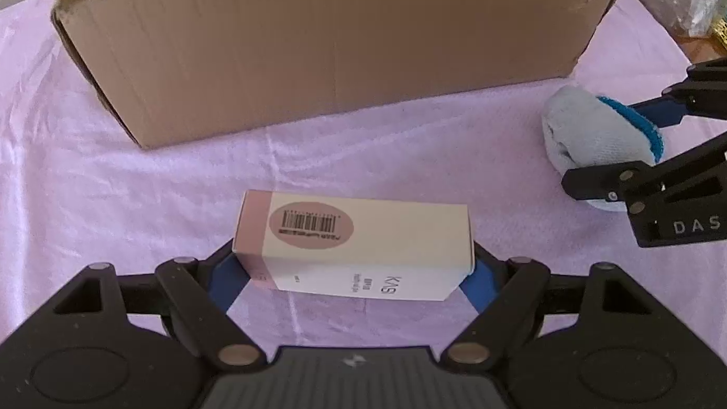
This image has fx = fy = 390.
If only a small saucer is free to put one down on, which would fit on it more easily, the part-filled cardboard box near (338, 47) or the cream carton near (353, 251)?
the cream carton
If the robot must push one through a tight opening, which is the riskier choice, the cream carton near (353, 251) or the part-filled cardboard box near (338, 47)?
the part-filled cardboard box
